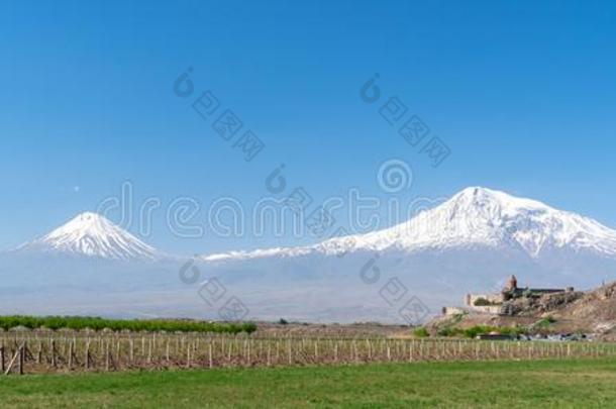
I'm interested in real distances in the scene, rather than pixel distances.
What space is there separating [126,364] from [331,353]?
2111 centimetres

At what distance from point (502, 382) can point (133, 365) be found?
23294 millimetres

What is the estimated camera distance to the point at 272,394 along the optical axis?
35844 millimetres

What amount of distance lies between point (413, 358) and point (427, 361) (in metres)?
3.88

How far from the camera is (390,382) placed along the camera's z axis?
42.6 m

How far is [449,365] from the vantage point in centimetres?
6128

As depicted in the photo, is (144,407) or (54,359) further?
(54,359)

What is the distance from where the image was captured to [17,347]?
2349 inches

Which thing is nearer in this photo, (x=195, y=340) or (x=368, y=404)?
(x=368, y=404)

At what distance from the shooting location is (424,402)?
33.1 m

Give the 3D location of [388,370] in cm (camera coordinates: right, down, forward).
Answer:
(455, 939, 5291)

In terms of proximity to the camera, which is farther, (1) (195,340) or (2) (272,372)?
(1) (195,340)

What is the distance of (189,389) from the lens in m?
37.8

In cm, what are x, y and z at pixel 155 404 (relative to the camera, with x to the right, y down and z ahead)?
(-514, 672, 3139)

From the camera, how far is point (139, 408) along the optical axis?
30.1 meters

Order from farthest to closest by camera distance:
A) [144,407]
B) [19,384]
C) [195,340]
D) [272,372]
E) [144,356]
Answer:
[195,340]
[144,356]
[272,372]
[19,384]
[144,407]

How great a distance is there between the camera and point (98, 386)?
38.5m

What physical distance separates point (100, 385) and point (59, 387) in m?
1.91

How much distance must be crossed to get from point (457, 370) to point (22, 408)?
101ft

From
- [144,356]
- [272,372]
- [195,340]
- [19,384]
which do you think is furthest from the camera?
[195,340]

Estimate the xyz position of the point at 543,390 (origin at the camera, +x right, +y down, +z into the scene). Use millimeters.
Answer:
(9827, 7743, 38906)

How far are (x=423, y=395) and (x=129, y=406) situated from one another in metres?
11.7

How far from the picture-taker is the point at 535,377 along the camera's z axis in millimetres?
47844
